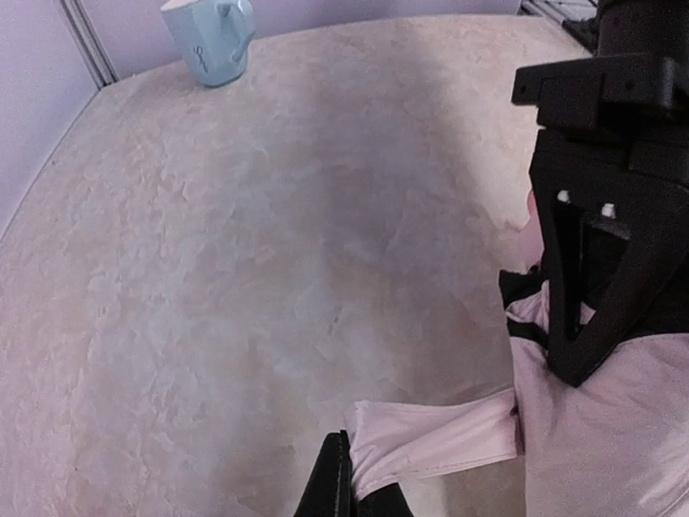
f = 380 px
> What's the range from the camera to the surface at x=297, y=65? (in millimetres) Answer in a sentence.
Along the camera's viewing axis, the surface at x=297, y=65 is 397 mm out.
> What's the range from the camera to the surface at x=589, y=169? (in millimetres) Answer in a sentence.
Along the camera's viewing axis, the surface at x=589, y=169 is 93 mm out.
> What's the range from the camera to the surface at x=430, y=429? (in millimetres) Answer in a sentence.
Along the camera's viewing axis, the surface at x=430, y=429 is 117 mm out.
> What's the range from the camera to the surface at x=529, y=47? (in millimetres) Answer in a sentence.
Along the camera's viewing axis, the surface at x=529, y=47 is 369 mm out.
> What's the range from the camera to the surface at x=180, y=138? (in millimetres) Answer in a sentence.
Along the camera's viewing axis, the surface at x=180, y=138 is 344 mm out.
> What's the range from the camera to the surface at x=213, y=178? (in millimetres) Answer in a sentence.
Along the camera's viewing axis, the surface at x=213, y=178 is 295 mm out.
